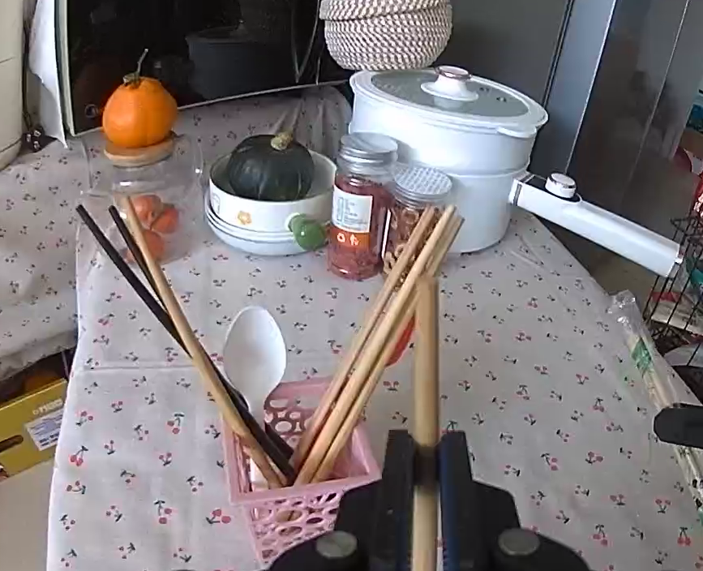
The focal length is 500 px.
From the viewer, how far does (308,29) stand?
662mm

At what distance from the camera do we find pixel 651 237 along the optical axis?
1.549 ft

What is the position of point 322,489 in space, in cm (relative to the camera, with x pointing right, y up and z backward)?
(-1.6, -9.9, -23.0)

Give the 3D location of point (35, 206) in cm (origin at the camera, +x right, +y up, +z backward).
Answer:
(-42.1, 10.9, -55.7)

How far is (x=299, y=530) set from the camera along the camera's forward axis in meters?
0.260

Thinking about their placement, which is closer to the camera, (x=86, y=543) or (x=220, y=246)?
(x=86, y=543)

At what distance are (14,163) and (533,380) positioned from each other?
2.208 ft

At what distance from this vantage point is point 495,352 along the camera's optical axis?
46.5cm

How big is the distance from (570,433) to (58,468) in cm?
42.5

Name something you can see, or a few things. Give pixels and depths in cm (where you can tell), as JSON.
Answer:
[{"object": "pink basket", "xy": [302, 484]}, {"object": "bare wooden chopstick", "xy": [425, 379], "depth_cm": 13.0}, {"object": "white spoon", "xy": [257, 354], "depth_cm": 27.2}, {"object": "microwave", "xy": [204, 22], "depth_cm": 55.7}, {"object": "worktop", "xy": [529, 338], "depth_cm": 48.4}, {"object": "bowl", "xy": [261, 216], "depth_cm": 51.0}]

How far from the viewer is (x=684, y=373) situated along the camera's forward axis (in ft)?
1.900

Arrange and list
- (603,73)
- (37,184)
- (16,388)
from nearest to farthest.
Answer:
(37,184) → (16,388) → (603,73)

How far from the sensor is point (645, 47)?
708 mm

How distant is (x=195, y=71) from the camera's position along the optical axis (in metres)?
0.591

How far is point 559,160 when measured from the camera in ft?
2.379

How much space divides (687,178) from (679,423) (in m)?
2.404

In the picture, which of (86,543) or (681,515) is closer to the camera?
(86,543)

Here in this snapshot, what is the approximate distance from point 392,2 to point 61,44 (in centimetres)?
38.2
